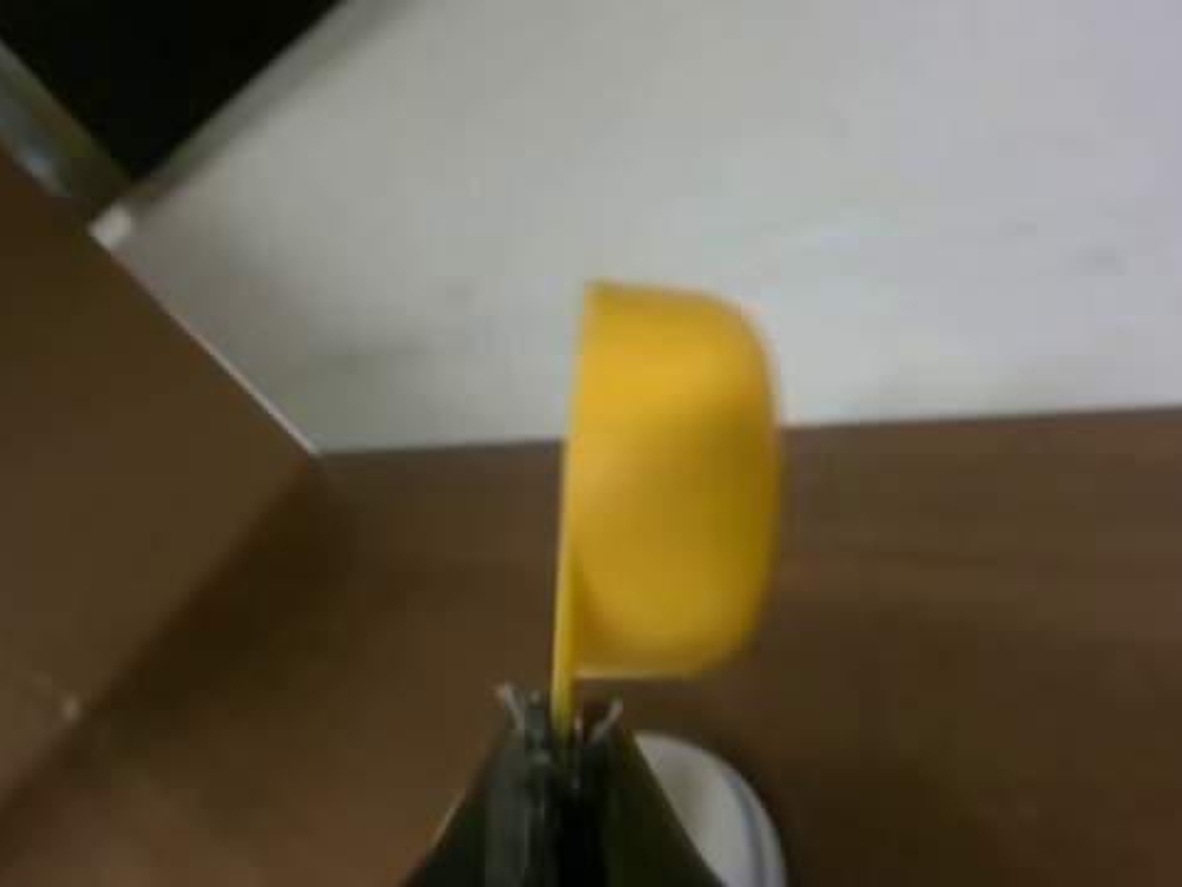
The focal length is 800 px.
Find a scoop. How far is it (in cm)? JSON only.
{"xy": [673, 454], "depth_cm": 9.7}
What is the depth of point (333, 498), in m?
0.964
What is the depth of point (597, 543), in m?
0.095
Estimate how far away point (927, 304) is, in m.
0.453
